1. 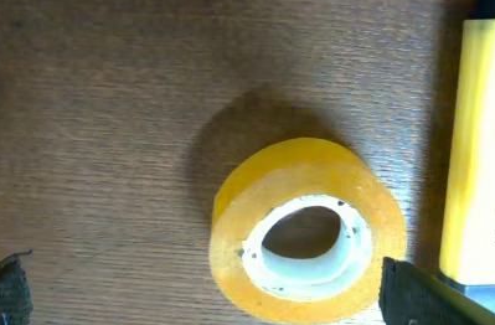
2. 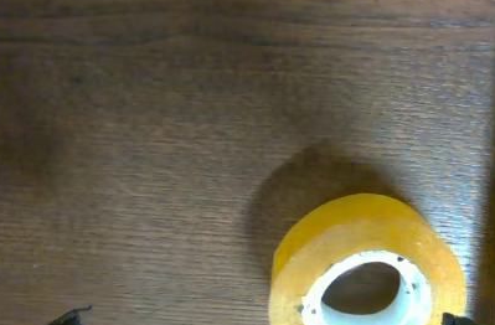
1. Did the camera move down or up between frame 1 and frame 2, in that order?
Up
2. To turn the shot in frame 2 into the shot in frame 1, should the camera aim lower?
Yes
